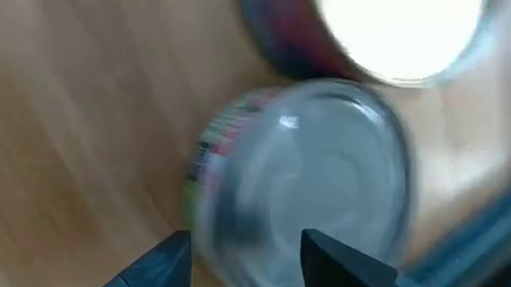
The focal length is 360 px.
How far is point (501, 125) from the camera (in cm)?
21.5
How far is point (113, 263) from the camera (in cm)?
12.9
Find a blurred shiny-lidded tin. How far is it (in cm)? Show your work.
Location: (300, 193)
Opposite edges: (208, 264), (398, 119)
Apparent span = √((398 − 208)² + (264 − 119)²) = 239 px
Actual span ≈ 8.4 cm
Depth = focal length × actual span ÷ apparent span = 360 × 8.4 ÷ 239 = 12.7 cm
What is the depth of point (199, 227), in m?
0.119
